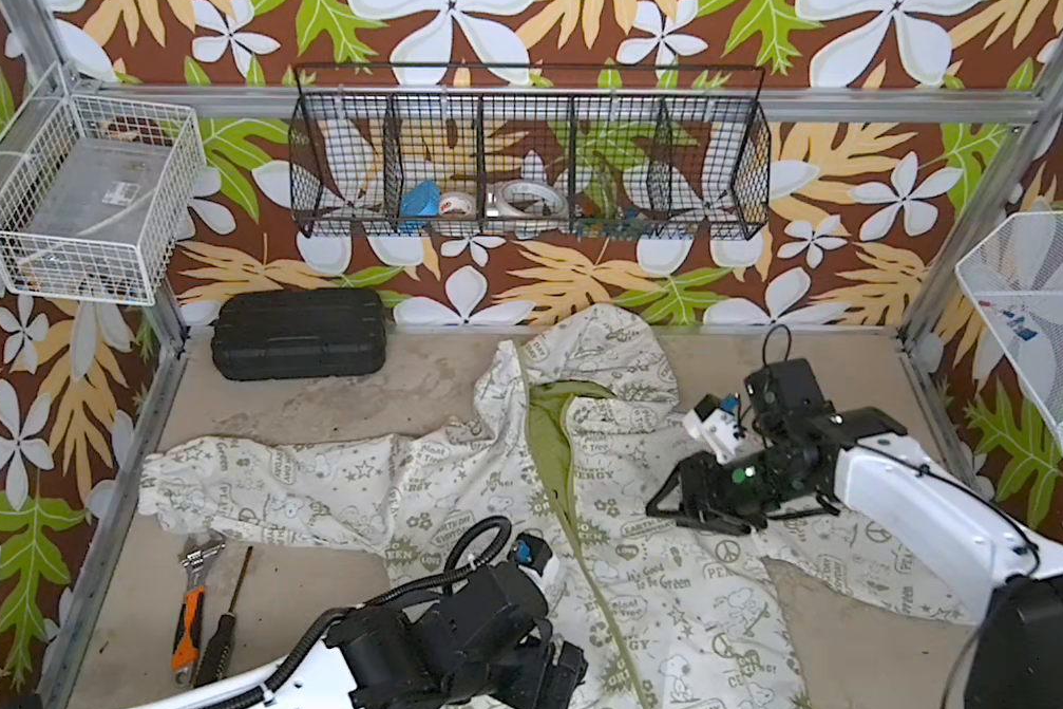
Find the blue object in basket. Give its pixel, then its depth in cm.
(425, 200), 94.4 cm
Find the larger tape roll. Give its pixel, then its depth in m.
(528, 199), 1.002 m
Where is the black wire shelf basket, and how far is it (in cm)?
(418, 149), 97.7 cm
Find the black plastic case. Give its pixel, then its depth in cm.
(258, 334), 116.1 cm
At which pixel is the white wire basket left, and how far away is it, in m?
(94, 200), 0.873 m
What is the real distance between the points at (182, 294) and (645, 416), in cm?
74.5
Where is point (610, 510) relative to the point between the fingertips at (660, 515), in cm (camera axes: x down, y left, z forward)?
1.5, 3.5, 15.1
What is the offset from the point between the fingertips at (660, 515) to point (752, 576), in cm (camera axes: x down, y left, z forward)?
8.6, -12.8, 7.7
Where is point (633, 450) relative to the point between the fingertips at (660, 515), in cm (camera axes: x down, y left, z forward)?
-6.2, -0.3, 19.9
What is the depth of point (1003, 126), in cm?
98.8
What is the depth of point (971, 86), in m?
0.956
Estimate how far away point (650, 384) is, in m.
1.121
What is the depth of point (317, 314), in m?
1.186
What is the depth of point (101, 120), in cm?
95.1
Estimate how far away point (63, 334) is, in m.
0.972
